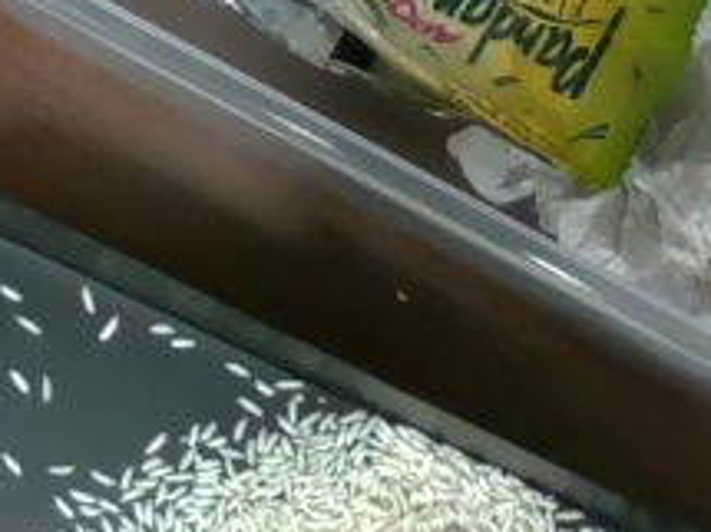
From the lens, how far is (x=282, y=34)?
256 mm

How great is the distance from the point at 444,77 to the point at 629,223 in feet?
0.172

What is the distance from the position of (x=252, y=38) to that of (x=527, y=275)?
87 mm

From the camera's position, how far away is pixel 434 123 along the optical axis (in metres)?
0.265

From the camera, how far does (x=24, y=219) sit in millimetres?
253

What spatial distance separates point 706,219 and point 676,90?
0.031 metres

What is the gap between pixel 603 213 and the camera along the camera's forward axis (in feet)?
0.754

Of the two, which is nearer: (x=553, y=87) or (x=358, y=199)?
(x=553, y=87)

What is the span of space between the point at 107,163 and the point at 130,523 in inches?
3.49

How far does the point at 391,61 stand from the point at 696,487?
129 mm

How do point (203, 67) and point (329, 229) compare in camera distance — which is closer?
point (203, 67)

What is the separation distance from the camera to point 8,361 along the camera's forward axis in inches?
10.15

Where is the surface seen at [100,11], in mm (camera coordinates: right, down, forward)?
(-55, -54, 235)

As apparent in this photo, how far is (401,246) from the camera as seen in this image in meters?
0.269

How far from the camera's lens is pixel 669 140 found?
0.234m

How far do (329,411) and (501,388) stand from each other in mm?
43

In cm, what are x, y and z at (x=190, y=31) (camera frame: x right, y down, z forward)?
(-4.0, -5.5, 26.4)

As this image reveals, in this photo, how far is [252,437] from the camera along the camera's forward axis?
0.260 metres

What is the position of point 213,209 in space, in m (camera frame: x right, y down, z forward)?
(-0.035, -0.013, 0.268)

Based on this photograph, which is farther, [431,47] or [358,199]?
[358,199]

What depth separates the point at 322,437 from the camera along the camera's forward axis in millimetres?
261
